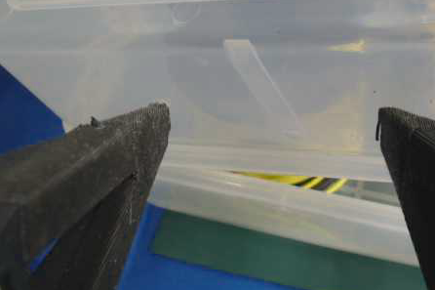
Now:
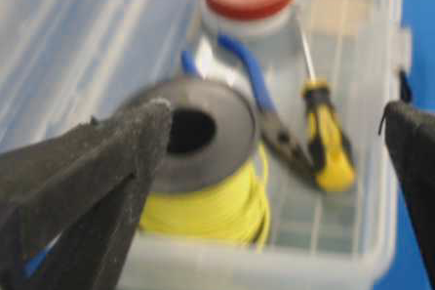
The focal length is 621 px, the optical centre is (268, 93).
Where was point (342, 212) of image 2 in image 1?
out of view
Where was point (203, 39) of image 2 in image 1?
out of view
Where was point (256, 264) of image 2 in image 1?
[355, 209]
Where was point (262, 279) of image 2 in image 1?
[360, 225]
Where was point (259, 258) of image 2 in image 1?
[360, 202]
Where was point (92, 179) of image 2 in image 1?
on the gripper
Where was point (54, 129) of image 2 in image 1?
[108, 20]
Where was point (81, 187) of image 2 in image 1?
on the gripper
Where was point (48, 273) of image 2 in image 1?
on the gripper
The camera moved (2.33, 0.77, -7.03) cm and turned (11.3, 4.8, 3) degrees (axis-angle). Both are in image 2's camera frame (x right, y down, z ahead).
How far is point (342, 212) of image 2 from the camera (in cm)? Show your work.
Same point in image 1: out of view, so can't triangulate
Depth ≈ 39.0 cm
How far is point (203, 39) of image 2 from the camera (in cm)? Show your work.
Same point in image 1: out of view, so can't triangulate
Depth ≈ 50.3 cm
